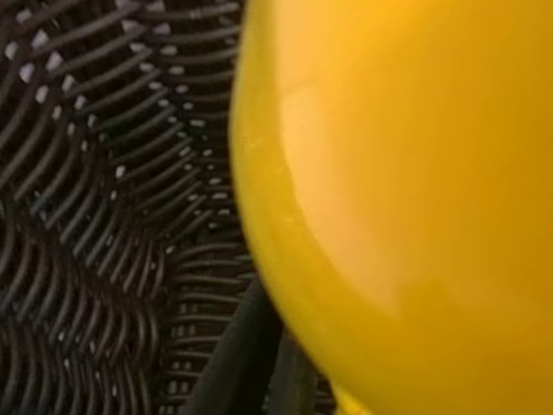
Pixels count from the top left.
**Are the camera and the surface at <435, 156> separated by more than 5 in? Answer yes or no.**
No.

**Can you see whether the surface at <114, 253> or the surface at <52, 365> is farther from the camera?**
Between the surface at <114, 253> and the surface at <52, 365>, the more distant from the lens is the surface at <114, 253>.

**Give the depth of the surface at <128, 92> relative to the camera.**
The picture puts the surface at <128, 92> at a depth of 7.9 in.

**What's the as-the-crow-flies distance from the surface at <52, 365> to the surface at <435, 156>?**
The vector from the surface at <52, 365> to the surface at <435, 156> has a length of 5.5 in.

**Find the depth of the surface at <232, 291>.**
The surface at <232, 291> lies at roughly 9.2 in from the camera.

